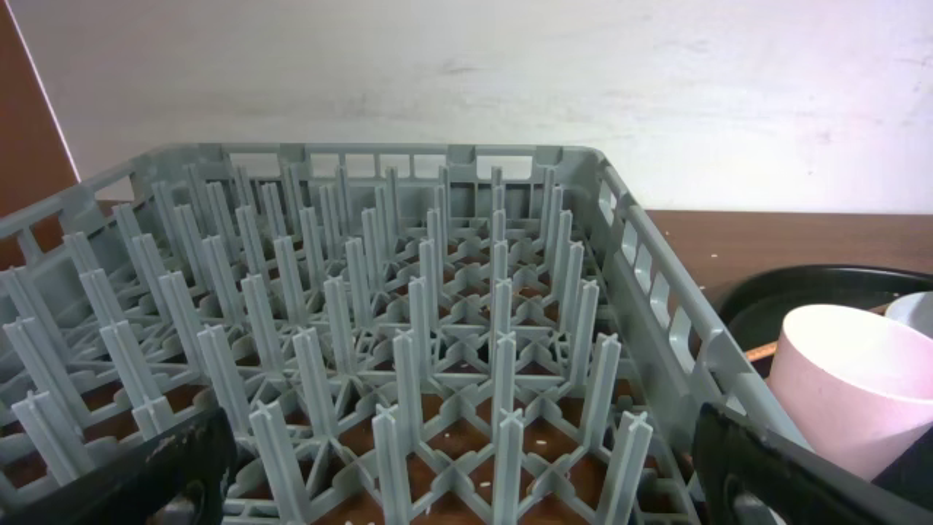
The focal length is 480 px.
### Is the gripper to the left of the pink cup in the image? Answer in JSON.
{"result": true}

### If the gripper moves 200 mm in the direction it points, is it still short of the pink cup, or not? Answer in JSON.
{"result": false}

